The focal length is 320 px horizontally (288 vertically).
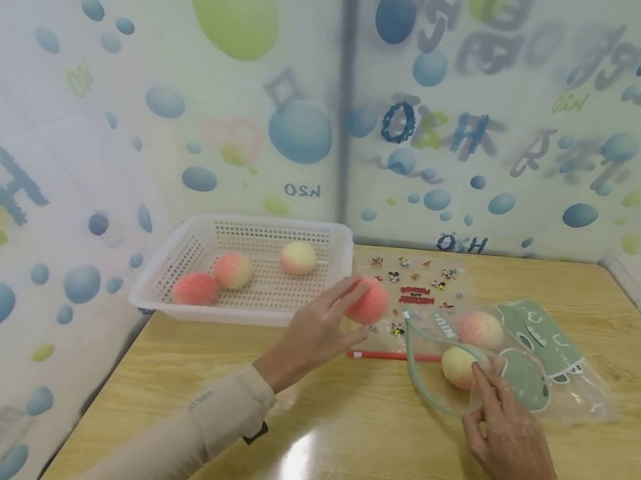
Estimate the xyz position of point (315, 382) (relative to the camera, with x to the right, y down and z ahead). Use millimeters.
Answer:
(-6, 254, 513)

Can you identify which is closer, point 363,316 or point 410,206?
point 363,316

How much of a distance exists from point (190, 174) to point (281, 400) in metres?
0.522

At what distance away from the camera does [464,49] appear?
1.593ft

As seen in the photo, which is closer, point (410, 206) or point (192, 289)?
point (192, 289)

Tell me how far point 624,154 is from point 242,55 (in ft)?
2.366

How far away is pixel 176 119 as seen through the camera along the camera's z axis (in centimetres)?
61.0

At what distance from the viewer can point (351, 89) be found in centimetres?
54.1

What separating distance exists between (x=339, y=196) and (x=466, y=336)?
0.407 meters

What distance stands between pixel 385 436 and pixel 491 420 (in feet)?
0.561

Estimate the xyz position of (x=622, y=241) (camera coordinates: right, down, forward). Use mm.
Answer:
(710, 5, 660)

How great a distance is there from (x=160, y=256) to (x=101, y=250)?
10.2 cm

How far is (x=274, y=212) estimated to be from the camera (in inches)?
29.67

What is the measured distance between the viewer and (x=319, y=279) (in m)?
0.712

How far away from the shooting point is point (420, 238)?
0.761 m

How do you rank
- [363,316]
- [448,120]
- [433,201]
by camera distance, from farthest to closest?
[433,201] → [448,120] → [363,316]

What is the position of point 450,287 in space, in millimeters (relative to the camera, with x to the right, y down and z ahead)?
(284, 116, 662)

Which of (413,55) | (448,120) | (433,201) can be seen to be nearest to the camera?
(413,55)

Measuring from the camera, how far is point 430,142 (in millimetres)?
596

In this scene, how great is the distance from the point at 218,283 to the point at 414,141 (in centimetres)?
48.6

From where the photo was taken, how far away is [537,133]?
0.548 metres

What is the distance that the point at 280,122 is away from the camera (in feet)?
1.965

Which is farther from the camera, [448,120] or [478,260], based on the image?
[478,260]
